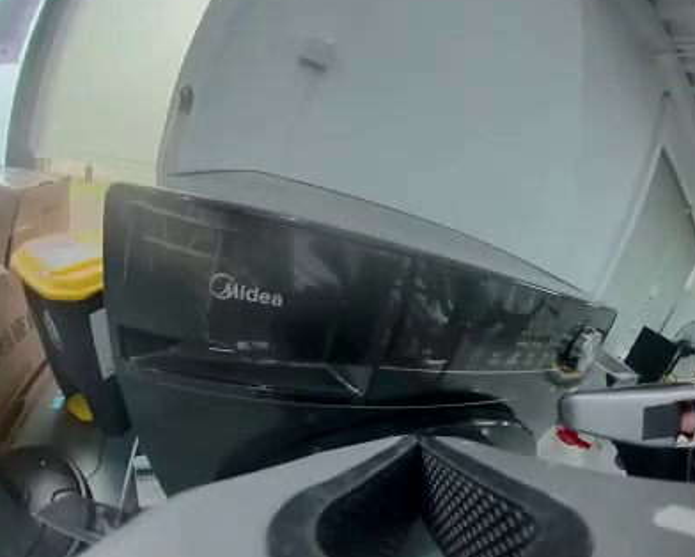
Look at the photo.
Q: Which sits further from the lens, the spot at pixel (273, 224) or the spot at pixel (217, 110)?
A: The spot at pixel (217, 110)
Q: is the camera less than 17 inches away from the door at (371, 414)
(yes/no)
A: Yes
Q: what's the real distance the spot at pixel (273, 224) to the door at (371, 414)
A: 7.1 inches
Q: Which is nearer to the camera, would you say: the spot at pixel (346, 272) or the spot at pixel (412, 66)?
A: The spot at pixel (346, 272)
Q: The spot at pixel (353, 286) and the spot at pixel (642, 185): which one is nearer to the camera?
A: The spot at pixel (353, 286)
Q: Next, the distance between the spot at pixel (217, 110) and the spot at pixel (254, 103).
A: 4.4 inches
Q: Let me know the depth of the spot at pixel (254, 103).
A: 29.7 inches
